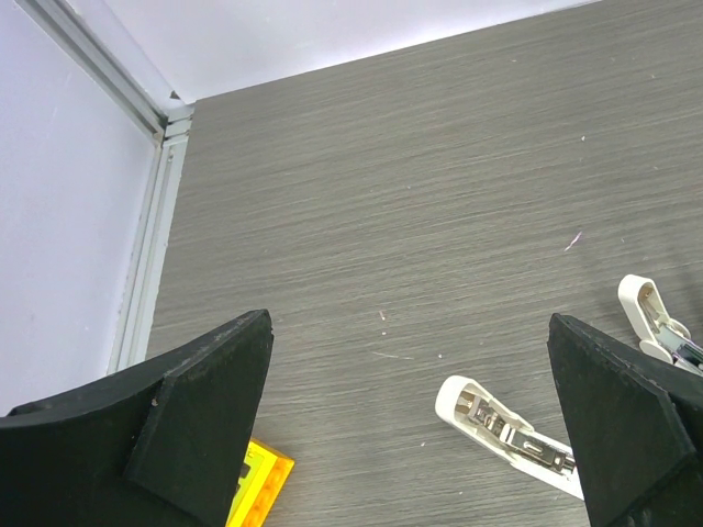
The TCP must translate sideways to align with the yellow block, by 11cm to the left.
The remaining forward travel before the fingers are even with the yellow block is 3cm.
